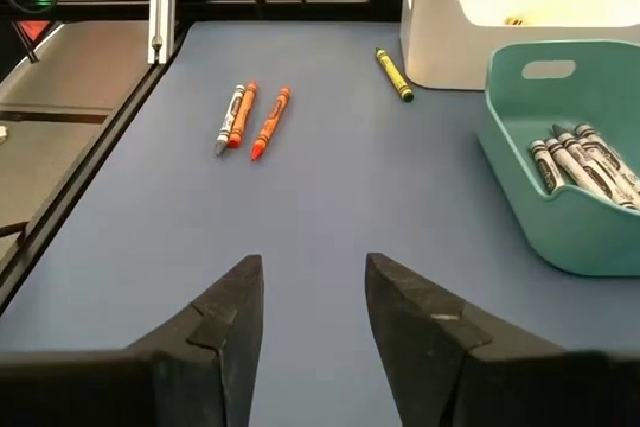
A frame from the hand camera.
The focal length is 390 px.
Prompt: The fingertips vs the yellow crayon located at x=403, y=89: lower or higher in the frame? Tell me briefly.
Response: In the frame, the fingertips appear lower than the yellow crayon located at x=403, y=89.

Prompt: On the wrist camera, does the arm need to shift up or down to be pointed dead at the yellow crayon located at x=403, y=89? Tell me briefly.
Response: Up, in the camera frame.

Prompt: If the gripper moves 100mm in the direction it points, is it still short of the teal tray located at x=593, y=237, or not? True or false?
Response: false

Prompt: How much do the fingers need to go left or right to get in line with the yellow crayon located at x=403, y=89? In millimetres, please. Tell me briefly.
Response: Something like 95mm right.

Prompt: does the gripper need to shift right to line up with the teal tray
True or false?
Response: true

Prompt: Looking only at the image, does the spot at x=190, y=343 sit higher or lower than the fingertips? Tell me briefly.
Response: In the image, the spot at x=190, y=343 appears lower than the fingertips.

